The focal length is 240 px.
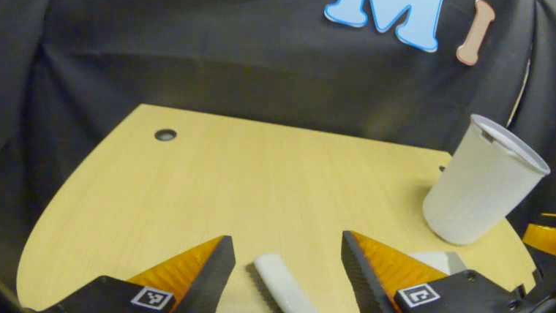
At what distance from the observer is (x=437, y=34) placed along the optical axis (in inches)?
19.47

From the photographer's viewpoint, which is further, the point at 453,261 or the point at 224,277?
the point at 453,261

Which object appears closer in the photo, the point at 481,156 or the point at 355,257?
the point at 355,257

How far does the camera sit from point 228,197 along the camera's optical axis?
1.422 ft

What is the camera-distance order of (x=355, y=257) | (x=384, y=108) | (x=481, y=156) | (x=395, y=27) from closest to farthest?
(x=355, y=257) → (x=481, y=156) → (x=395, y=27) → (x=384, y=108)

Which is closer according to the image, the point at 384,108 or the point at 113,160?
the point at 113,160

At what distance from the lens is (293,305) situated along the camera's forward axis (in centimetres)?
22.3

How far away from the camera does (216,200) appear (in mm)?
418

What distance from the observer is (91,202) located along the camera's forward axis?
1.061ft

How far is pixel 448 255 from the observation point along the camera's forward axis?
0.38 meters

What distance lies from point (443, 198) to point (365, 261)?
18.77 inches

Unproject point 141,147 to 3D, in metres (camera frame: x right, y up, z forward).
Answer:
(-0.328, 0.018, 0.494)

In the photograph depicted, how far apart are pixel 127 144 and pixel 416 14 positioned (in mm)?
870

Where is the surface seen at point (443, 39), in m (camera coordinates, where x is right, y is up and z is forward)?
(0.523, 0.404, 0.507)

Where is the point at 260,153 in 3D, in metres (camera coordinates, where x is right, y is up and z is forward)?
(-0.045, 0.009, 0.586)

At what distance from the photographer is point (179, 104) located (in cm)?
65.4

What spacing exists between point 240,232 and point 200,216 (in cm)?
7.4

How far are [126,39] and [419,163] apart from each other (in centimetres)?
108.3

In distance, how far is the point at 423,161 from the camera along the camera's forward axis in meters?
0.77

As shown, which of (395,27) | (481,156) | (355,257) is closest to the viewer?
(355,257)

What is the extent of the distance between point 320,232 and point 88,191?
1.482 ft

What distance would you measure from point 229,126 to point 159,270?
0.61 metres

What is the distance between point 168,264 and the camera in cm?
10.5
